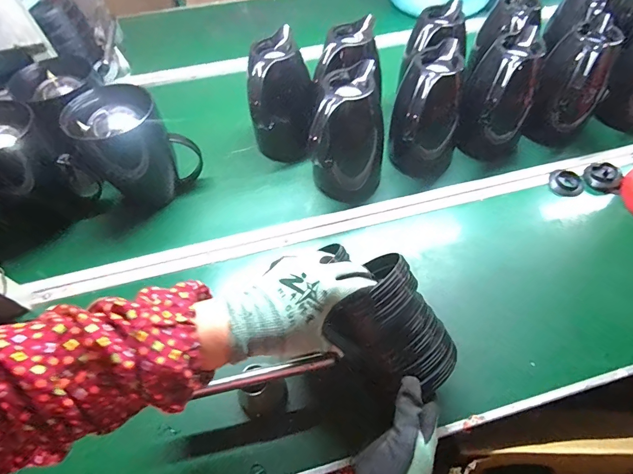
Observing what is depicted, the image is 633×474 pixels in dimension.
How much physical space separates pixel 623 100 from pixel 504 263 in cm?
44.0

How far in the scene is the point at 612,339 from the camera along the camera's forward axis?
0.519 metres

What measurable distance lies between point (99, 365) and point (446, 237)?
0.519 metres

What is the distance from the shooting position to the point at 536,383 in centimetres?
47.5

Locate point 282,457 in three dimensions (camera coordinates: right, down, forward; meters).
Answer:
(-0.041, 0.272, 0.462)

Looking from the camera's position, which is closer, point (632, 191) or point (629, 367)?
point (629, 367)

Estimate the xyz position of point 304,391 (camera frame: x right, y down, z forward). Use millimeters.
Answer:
(-15, 203, 491)

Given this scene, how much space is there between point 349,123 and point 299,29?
654 mm

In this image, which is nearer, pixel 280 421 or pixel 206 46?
pixel 280 421

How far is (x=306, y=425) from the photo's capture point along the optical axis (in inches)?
18.69

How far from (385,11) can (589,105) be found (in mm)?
647

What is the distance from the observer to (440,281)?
581mm

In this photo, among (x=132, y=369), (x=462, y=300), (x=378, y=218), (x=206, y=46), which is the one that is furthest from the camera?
(x=206, y=46)

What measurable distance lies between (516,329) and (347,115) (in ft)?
1.351

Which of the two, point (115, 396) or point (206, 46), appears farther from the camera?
point (206, 46)

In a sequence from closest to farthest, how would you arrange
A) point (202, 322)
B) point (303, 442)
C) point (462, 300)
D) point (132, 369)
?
point (132, 369)
point (202, 322)
point (303, 442)
point (462, 300)

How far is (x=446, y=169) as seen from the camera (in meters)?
0.690

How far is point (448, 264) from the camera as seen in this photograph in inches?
23.69

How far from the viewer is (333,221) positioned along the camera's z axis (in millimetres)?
638

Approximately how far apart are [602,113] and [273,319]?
31.63 inches

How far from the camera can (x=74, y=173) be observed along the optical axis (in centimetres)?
64.8

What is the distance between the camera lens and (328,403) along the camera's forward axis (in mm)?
480

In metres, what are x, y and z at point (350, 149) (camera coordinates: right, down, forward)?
(0.058, -0.147, 0.619)
